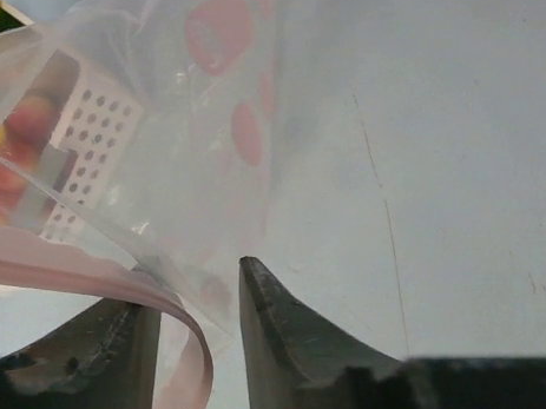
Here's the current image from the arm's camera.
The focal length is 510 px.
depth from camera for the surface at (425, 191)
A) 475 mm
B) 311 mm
B
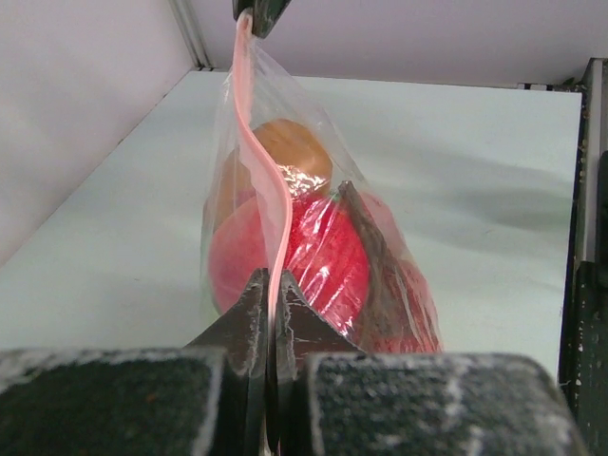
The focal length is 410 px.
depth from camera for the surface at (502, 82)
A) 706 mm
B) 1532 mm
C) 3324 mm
A
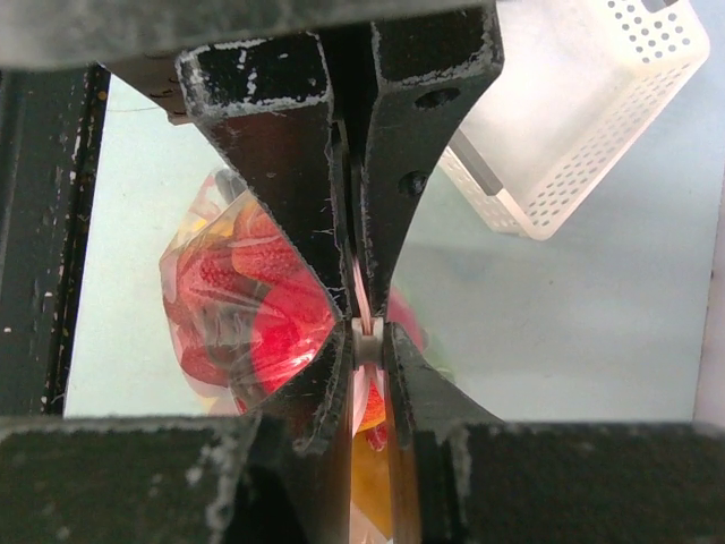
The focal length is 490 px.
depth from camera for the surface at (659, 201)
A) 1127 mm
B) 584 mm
B
